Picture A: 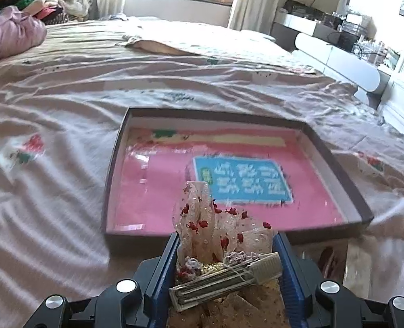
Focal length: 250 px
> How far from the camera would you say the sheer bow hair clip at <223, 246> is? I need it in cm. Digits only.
12.2
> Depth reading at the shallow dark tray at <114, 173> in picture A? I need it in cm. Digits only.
25.9
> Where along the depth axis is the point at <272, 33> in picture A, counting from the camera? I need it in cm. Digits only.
258.9
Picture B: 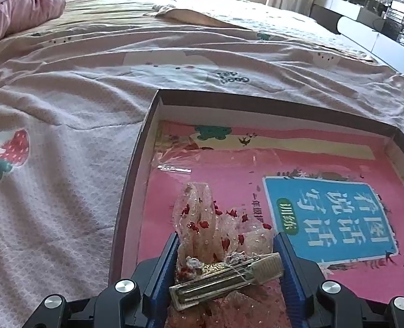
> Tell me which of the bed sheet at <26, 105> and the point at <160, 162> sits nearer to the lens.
point at <160, 162>
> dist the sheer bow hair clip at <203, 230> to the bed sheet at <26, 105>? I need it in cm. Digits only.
27.4
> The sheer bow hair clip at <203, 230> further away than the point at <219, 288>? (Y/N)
Y
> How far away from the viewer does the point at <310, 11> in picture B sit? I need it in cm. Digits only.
221.0
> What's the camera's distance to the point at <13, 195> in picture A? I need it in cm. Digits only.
23.3
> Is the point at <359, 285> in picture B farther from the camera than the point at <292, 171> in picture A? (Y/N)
N
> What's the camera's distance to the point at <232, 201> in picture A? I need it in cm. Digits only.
28.3
